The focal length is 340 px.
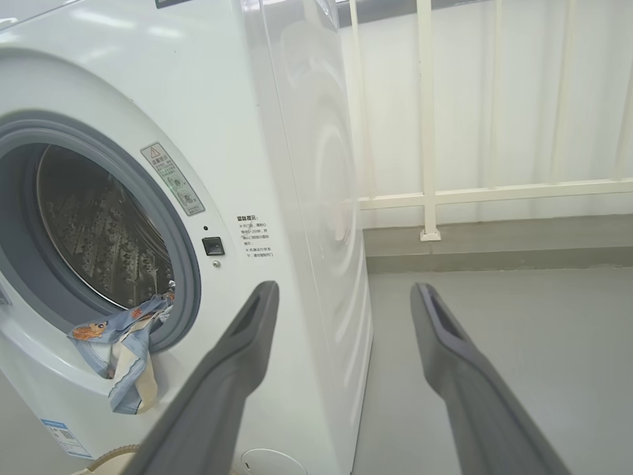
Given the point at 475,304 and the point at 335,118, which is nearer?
the point at 335,118

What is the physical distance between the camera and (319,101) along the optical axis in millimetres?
466

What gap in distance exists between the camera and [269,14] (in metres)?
0.321

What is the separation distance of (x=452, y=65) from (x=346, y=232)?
82.5 centimetres

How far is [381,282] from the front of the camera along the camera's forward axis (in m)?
1.177

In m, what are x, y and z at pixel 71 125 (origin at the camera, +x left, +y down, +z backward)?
(0.262, -0.119, -0.372)

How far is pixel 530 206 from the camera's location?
122.5cm

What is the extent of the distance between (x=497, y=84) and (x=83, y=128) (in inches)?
44.81

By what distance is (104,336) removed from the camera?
0.479 metres

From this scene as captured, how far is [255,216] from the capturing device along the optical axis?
0.337 m

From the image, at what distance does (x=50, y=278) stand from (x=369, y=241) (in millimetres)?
1034

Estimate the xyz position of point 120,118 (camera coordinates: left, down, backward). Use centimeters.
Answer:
(19.8, -11.9, -35.3)

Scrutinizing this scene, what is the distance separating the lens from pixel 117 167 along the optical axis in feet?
1.223

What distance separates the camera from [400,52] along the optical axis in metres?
1.114

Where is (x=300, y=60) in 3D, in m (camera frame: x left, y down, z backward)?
(0.018, -0.199, -0.391)

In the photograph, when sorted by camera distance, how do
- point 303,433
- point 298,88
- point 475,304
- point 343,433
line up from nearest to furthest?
1. point 298,88
2. point 303,433
3. point 343,433
4. point 475,304

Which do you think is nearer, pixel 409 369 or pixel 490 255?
pixel 409 369

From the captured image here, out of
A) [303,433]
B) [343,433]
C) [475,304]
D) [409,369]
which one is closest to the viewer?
[303,433]

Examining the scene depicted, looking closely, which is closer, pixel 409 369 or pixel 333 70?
pixel 333 70

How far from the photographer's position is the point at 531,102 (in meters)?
1.060

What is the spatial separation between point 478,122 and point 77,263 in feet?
3.887

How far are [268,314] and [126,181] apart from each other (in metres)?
0.353

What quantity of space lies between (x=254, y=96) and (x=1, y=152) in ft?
1.120
